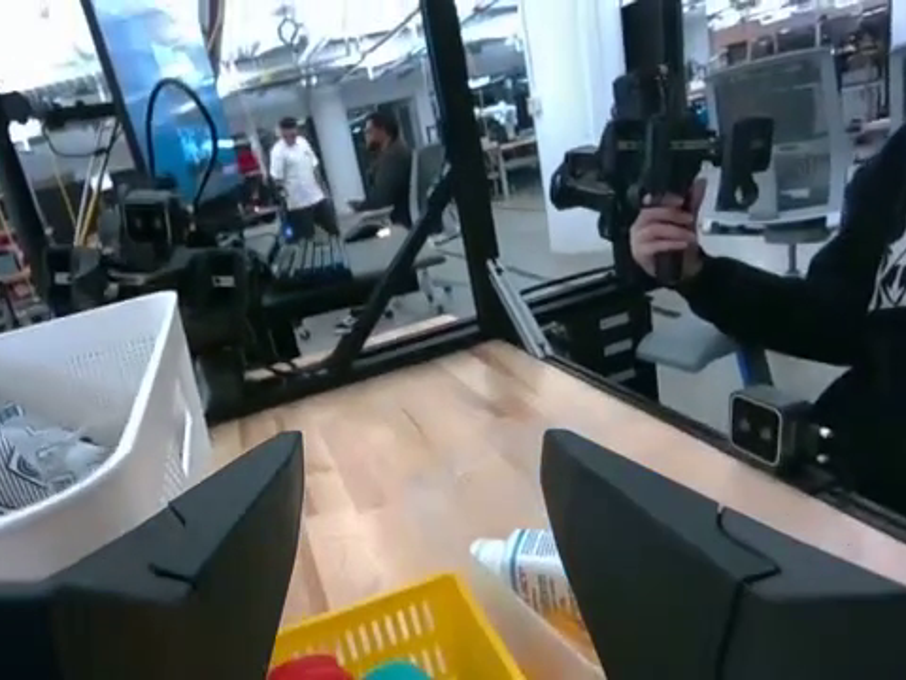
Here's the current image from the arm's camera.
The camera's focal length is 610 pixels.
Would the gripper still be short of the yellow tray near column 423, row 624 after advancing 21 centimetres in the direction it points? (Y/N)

N

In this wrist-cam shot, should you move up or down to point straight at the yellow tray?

down

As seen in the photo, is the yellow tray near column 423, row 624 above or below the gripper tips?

below

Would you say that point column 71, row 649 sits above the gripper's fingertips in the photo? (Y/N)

N

